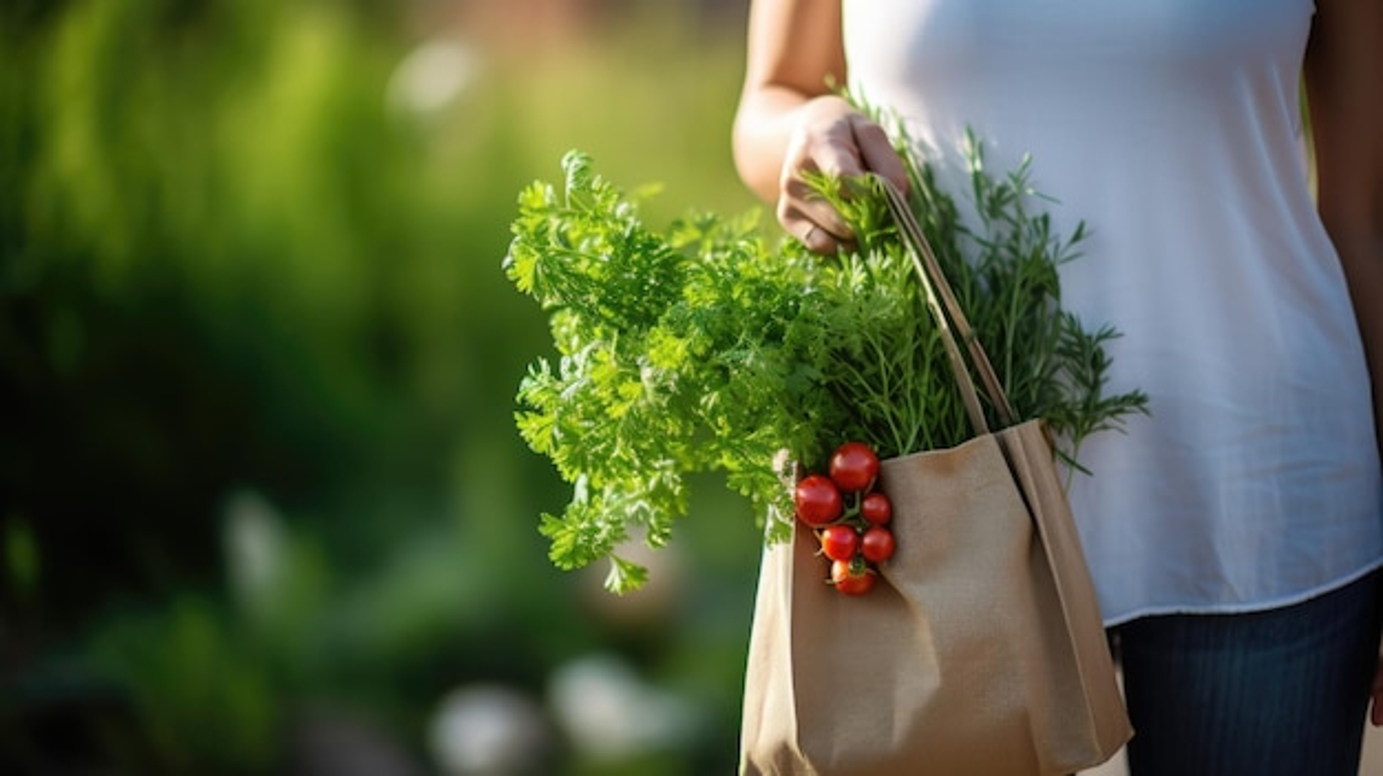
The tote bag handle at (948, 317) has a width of 1.8 centimeters.
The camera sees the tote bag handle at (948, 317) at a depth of 163.5 centimeters.
